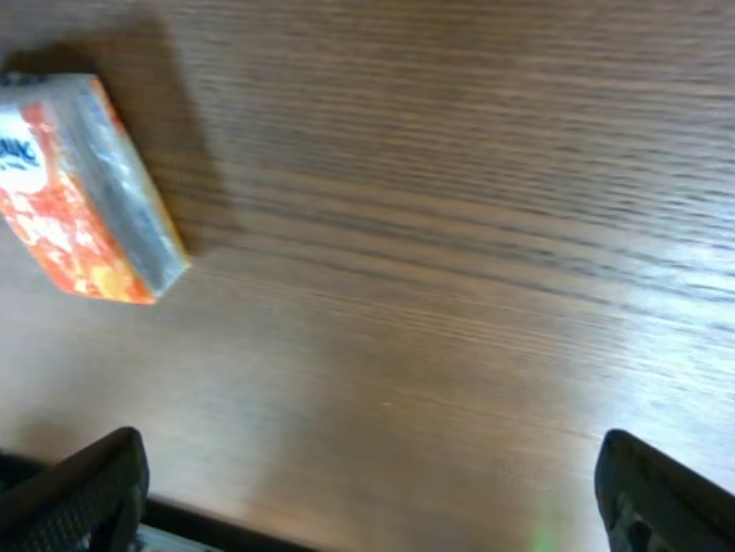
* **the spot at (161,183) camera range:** 16.8 cm
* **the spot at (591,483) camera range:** 21.3 cm
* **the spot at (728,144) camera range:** 10.9 cm
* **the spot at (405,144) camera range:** 13.3 cm
